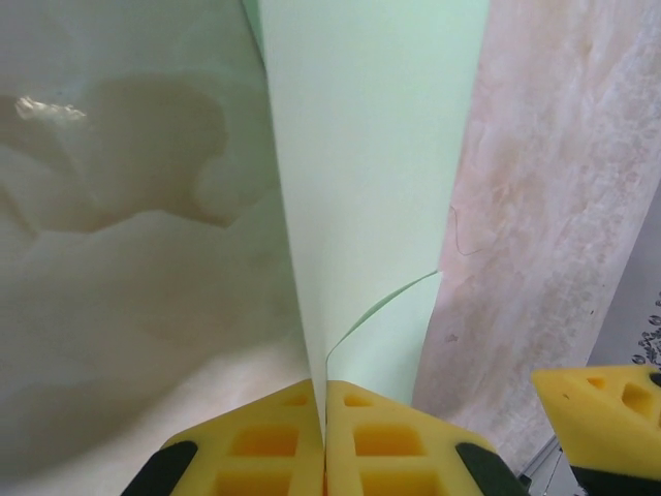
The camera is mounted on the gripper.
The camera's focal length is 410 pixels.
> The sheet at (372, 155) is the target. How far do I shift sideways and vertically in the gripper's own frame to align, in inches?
Right: 0.5 inches, then up: 1.8 inches.
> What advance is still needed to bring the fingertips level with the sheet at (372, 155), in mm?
42 millimeters.
